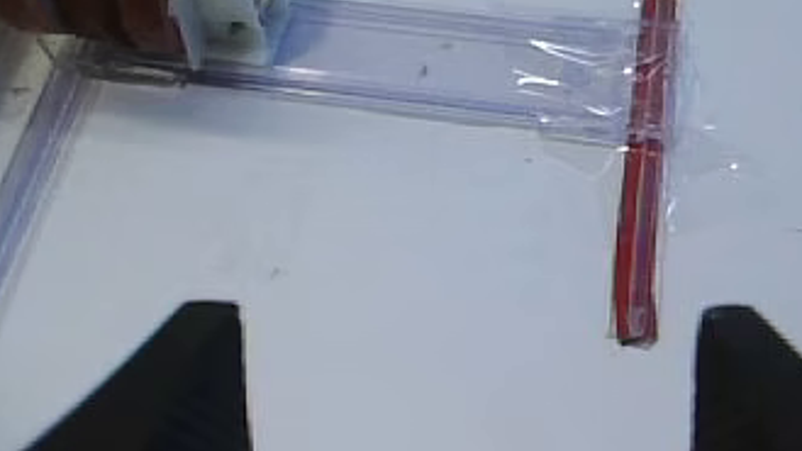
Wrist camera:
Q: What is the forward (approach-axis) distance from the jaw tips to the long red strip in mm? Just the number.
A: 181
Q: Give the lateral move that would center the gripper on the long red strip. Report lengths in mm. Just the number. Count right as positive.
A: 47
